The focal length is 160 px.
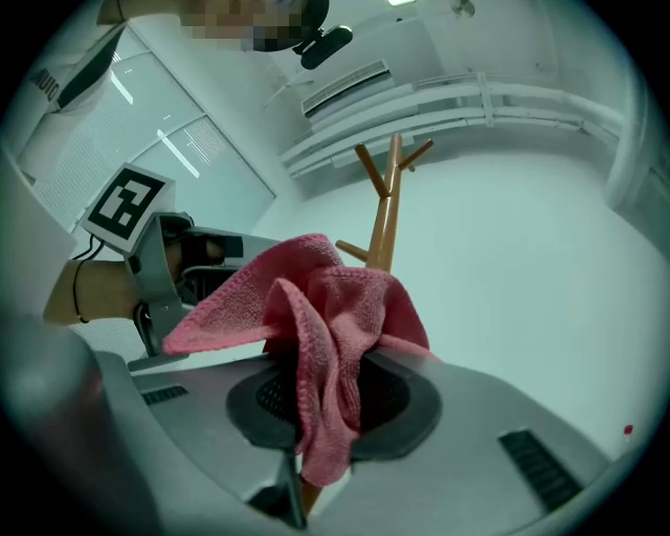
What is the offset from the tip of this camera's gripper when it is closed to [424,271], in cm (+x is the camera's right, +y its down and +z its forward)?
(40.2, -3.3, 56.0)

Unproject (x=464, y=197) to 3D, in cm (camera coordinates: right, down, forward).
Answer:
(79.0, -43.7, 78.5)

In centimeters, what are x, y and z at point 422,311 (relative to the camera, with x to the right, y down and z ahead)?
(33.4, 17.4, 56.8)

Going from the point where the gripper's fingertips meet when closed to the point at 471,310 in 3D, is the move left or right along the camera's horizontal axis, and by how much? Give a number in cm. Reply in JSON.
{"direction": "right", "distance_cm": 49.4}

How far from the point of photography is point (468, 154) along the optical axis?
1003 millimetres

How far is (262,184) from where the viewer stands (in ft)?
4.443

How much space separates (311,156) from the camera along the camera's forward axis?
124.4 cm

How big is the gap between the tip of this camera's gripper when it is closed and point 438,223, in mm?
935

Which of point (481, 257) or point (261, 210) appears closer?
point (481, 257)

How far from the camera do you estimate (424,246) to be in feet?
2.450

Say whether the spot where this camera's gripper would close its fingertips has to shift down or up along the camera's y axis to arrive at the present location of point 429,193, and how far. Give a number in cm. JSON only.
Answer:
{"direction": "up", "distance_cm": 57.9}

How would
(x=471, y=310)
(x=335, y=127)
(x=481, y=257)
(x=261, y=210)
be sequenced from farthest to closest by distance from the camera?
1. (x=261, y=210)
2. (x=335, y=127)
3. (x=481, y=257)
4. (x=471, y=310)

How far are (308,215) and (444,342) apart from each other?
1.598m

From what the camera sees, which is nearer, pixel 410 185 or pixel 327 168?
pixel 410 185

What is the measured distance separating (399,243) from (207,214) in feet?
4.523

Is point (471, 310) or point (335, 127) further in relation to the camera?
point (335, 127)

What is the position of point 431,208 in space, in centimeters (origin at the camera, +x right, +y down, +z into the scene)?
(59.1, -36.7, 87.5)

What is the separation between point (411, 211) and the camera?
950mm

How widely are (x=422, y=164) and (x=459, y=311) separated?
141.1cm

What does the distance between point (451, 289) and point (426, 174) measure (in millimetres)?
1086

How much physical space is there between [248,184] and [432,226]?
1.515m

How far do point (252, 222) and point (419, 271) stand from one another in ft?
4.462

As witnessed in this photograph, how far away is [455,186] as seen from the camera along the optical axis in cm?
87.4

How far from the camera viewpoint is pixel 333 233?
4.003 feet

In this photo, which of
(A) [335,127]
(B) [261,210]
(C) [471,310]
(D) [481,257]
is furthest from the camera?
(B) [261,210]

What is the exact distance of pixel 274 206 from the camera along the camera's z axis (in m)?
1.476

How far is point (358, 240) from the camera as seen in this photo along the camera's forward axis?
1.027 metres
